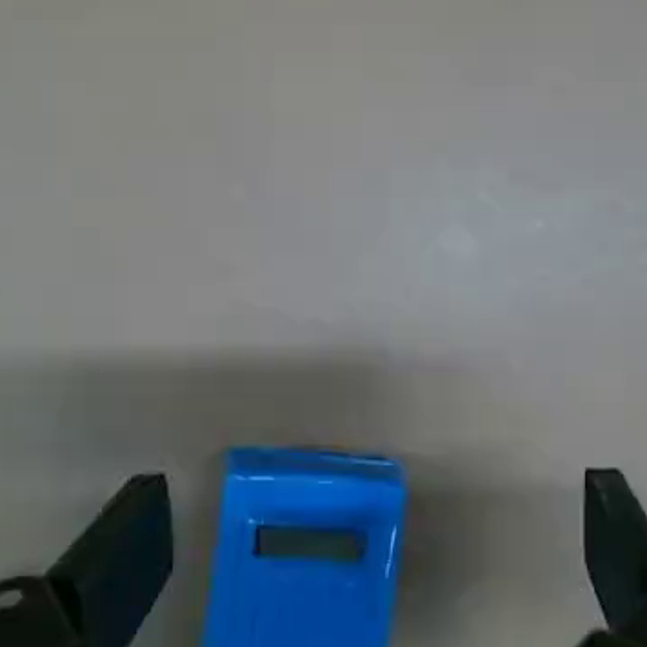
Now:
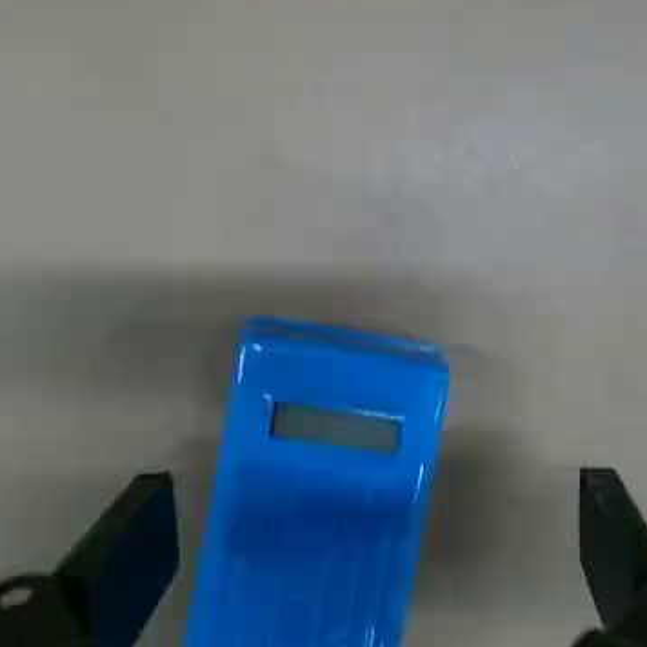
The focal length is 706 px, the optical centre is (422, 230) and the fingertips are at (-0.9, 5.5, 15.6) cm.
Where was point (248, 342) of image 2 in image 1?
[232, 474]
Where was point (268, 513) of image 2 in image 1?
[252, 612]
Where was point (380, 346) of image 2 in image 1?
[345, 467]
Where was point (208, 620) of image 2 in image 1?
out of view
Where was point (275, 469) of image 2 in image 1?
[258, 580]
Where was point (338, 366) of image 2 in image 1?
[309, 488]
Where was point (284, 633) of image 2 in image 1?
out of view
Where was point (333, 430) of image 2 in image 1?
[308, 543]
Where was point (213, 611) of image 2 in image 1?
out of view
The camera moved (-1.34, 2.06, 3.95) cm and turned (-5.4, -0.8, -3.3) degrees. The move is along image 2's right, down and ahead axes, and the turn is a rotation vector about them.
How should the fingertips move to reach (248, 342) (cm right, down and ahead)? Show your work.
Match in image 1: (232, 474)
Lens distortion: small
Without the rotation = (232, 474) rotated by (5.4, 0.8, 3.3) degrees = (236, 390)
Parallax in y = 390 − 342 = 48 px
Pixels from centre = 390 − 230 = 160 px
Depth = (focal length × move down − pixels from centre × move ahead) / parallax = (706 × 2.06 − 160 × 3.95) / 48 = (1454.36 − 632) / 48 = 822.36 / 48 = 17.1 cm
Right of the camera = (x − centre x) × depth / focal length = (248 − 422) × 17.1 / 706 = -4.2 cm
Down from the camera = (y − centre y) × depth / focal length = (342 − 230) × 17.1 / 706 = 2.7 cm
Offset = (right, down, depth) − fingertips = (-4.2, 2.7, 17.1) − (-0.9, 5.5, 15.6) = (-3.3, -2.8, 1.5) cm
If I closed now, would that point be between the fingertips? no
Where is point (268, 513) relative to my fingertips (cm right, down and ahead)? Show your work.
Match in image 1: (252, 612)
Lens distortion: small
Without the rotation = (252, 612) rotated by (5.4, 0.8, 3.3) degrees = (251, 519)
Parallax in x = 251 − 268 = -17 px
Pixels from centre = 251 − 422 = -171 px
Depth = (focal length × move right − pixels from centre × move ahead) / parallax = (706 × (-1.34) − (-171) × 3.95) / (-17) = (-946.04 − (-675.45)) / (-17) = -270.59 / (-17) = 15.9 cm
Right of the camera = (x − centre x) × depth / focal length = (268 − 422) × 15.9 / 706 = -3.5 cm
Down from the camera = (y − centre y) × depth / focal length = (513 − 230) × 15.9 / 706 = 6.4 cm
Offset = (right, down, depth) − fingertips = (-3.5, 6.4, 15.9) − (-0.9, 5.5, 15.6) = (-2.6, 0.9, 0.3) cm
If I closed now, would that point be between the fingertips? maybe
